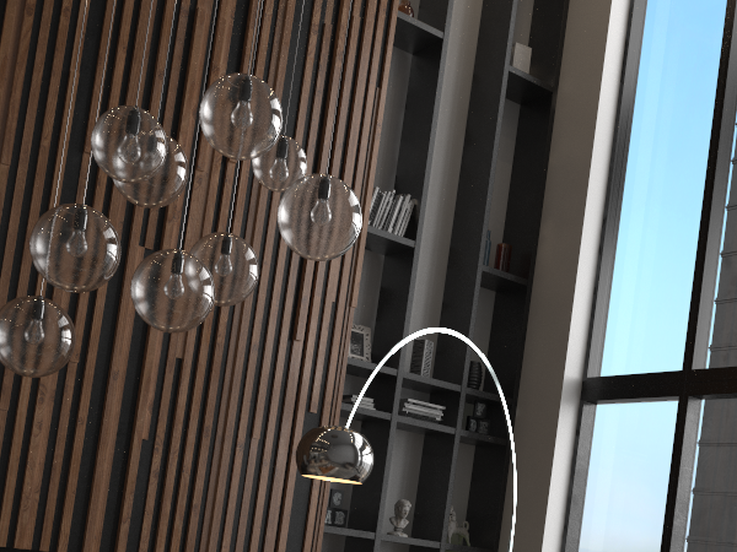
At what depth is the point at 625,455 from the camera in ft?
21.7

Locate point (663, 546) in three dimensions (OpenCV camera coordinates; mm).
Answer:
(1712, 1545, 6014)

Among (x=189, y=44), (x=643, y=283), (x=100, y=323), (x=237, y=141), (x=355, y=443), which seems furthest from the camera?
(x=643, y=283)

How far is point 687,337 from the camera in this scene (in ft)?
20.8

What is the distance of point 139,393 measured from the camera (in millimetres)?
5574

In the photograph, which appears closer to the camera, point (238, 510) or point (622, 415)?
point (238, 510)

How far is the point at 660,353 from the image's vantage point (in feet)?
21.7

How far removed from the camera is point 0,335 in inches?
123

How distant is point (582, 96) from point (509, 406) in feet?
6.94

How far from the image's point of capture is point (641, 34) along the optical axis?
7.57 metres

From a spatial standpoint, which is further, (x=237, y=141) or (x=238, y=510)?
(x=238, y=510)

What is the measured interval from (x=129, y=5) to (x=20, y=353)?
315cm

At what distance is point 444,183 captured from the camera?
24.6 feet

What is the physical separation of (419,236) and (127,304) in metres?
2.07

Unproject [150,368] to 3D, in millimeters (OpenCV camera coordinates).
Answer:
(-1126, 479, 5602)

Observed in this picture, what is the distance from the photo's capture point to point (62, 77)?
563 cm

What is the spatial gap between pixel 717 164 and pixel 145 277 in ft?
14.5

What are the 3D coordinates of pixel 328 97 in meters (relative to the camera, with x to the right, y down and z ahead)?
(-0.22, -0.99, 6.47)

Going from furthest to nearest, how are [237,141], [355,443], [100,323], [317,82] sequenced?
1. [317,82]
2. [100,323]
3. [355,443]
4. [237,141]

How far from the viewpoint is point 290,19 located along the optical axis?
20.9ft

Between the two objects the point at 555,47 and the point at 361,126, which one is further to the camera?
the point at 555,47

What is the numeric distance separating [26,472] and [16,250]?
1073 millimetres

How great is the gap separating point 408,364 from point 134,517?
7.64 ft
